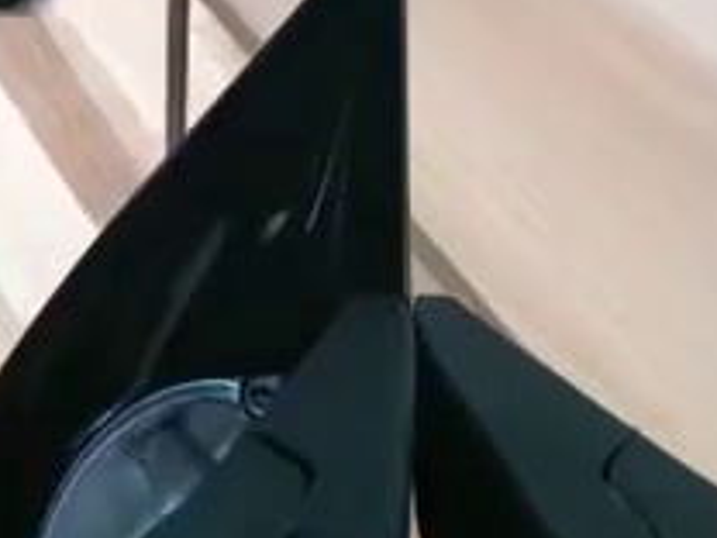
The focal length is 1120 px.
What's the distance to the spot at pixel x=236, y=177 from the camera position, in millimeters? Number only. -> 120
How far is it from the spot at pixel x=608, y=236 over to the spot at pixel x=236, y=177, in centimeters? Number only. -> 18.2
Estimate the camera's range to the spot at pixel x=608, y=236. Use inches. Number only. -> 11.2
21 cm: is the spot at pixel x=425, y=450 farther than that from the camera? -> No
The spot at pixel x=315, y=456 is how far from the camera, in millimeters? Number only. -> 73
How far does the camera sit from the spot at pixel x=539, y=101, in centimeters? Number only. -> 31.0
